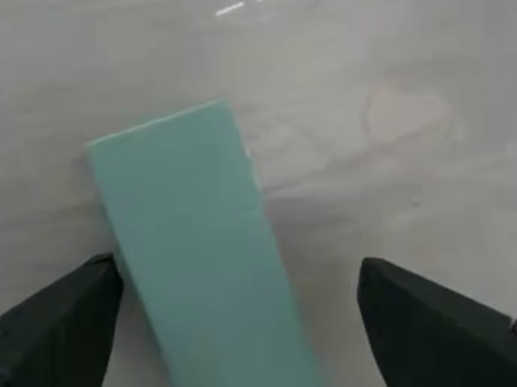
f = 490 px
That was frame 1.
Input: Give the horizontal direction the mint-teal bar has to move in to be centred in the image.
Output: Right
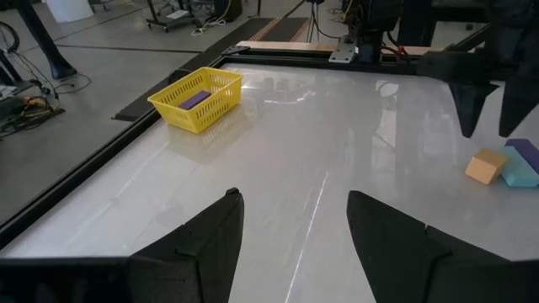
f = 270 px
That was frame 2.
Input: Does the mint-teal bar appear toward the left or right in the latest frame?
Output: Right
